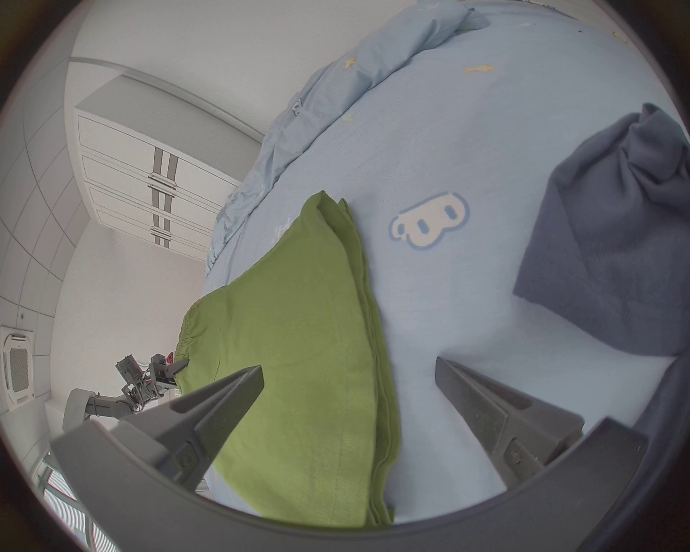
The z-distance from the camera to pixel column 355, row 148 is 8.1 in.
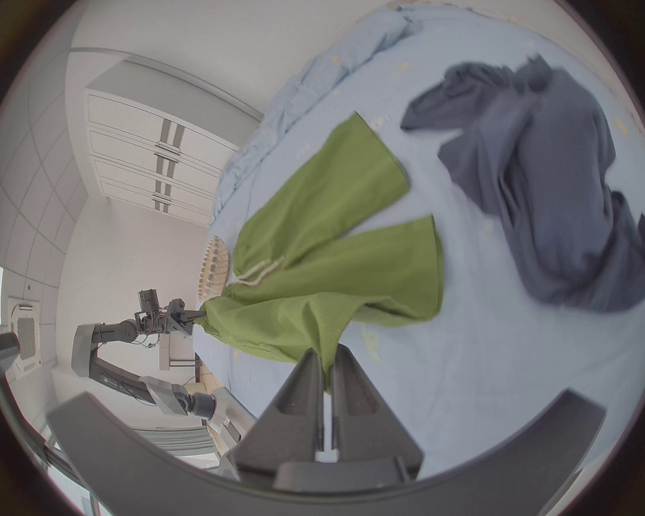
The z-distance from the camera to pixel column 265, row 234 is 14.8 in.
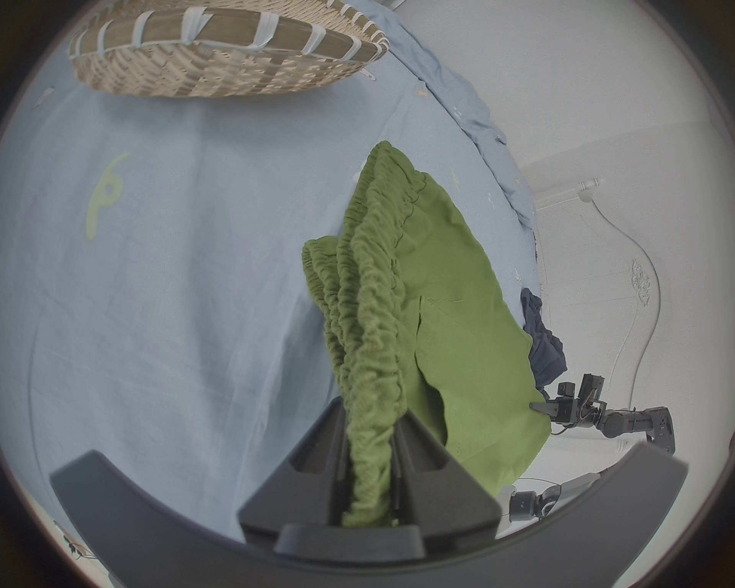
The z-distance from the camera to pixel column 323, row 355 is 4.7 in.
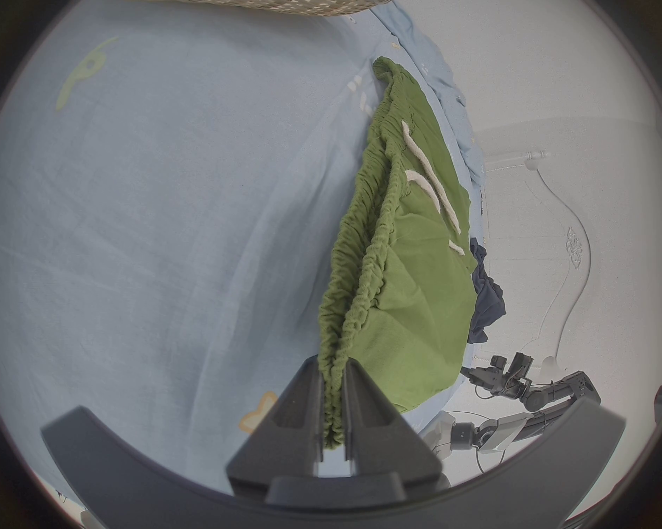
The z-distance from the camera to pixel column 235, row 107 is 2.6 in.
